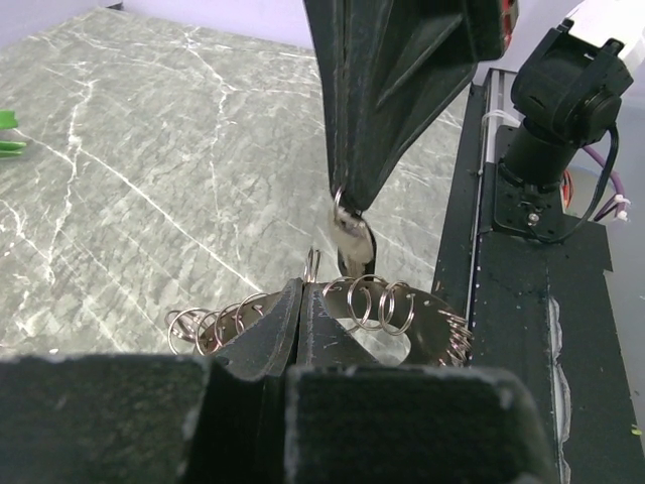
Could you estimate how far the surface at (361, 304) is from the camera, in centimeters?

15.3 cm or so.

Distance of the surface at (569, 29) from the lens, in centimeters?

That's 33.7 cm.

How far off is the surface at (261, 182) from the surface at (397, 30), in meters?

approx 0.308 m

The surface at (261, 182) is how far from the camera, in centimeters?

42.6 cm from the camera.

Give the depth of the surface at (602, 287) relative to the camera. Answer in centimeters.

It's 34.9 cm away.

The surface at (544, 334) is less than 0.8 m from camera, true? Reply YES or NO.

YES.

